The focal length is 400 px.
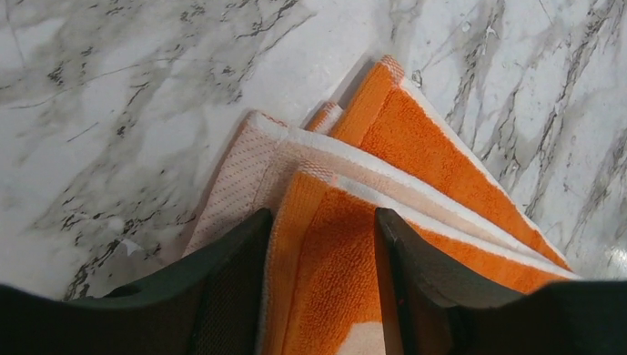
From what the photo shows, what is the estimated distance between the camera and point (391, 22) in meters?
0.17

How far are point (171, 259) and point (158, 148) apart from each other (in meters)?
0.04

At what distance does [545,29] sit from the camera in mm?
227

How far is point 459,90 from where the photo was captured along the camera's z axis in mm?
200

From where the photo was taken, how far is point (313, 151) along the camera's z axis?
6.05 inches

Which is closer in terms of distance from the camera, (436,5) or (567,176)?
(436,5)

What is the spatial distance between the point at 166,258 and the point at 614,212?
378 millimetres

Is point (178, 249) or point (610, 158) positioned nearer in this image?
point (178, 249)

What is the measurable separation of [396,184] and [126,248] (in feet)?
0.36

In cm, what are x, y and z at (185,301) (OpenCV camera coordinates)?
(-2.2, 2.2, 7.1)

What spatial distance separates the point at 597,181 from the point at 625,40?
11.2 centimetres

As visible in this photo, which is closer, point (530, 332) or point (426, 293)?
point (530, 332)

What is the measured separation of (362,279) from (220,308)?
0.311 feet

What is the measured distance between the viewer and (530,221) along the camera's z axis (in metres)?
0.26

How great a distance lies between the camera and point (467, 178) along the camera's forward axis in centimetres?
21.0

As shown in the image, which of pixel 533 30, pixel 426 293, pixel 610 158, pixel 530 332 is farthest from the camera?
pixel 610 158

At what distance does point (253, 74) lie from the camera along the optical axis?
144 millimetres

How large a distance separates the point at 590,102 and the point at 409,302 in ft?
0.89

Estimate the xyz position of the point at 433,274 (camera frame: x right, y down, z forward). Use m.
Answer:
(0.026, 0.021, 0.084)

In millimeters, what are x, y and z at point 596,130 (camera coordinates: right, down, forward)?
(219, -36, 287)

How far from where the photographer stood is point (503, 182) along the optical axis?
0.24 m

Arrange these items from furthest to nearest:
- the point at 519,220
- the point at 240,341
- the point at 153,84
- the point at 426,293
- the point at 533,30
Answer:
1. the point at 519,220
2. the point at 533,30
3. the point at 153,84
4. the point at 240,341
5. the point at 426,293

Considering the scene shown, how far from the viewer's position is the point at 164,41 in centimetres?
12.8
